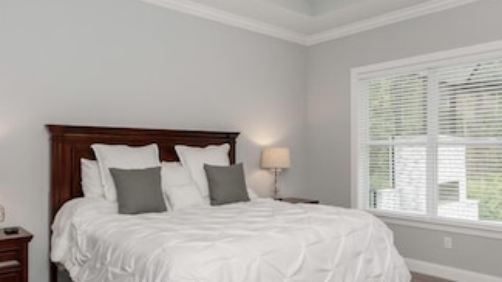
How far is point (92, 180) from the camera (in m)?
3.35
